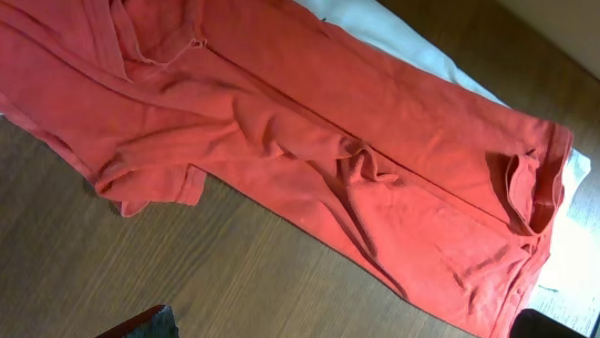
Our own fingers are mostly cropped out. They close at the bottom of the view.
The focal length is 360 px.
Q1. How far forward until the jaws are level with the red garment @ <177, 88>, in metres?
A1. Estimated 0.209 m.

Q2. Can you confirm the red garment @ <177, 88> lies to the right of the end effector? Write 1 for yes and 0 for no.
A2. 0

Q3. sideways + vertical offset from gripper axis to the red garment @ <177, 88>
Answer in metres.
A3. Move the gripper 0.128 m to the left and 0.031 m up.

